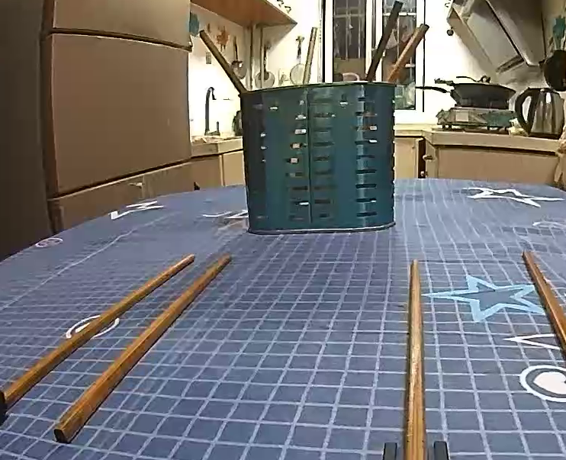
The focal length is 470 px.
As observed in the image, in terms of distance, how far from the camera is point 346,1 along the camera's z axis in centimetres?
344.8

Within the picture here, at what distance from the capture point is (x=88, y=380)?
0.20 m

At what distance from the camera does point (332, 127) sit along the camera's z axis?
42.7 centimetres

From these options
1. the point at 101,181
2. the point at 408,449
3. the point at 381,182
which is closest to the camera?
the point at 408,449

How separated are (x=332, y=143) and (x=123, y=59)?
34.19 inches

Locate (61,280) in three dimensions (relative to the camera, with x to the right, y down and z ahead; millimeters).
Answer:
(-207, 34, 399)

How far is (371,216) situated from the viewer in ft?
1.45

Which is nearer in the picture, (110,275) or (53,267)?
(110,275)

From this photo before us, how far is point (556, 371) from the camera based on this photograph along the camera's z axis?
0.529ft

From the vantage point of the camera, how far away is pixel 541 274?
0.27 metres

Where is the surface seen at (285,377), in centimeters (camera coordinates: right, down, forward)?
(0.0, 6.0, 18.7)

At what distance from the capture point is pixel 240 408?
168 millimetres

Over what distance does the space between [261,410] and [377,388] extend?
46 mm

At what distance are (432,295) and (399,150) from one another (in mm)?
2879

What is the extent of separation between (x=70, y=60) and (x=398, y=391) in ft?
3.33

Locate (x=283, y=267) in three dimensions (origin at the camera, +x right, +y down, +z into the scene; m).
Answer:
(0.000, 0.027, 0.348)

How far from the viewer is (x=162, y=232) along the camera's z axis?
542 mm

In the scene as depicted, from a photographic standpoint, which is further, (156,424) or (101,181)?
(101,181)

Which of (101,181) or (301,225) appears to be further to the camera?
(101,181)

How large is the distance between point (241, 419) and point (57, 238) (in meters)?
0.58

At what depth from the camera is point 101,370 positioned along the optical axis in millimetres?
215

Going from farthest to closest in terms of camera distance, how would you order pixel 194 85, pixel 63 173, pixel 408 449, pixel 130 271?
1. pixel 194 85
2. pixel 63 173
3. pixel 130 271
4. pixel 408 449

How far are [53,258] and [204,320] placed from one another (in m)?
0.33
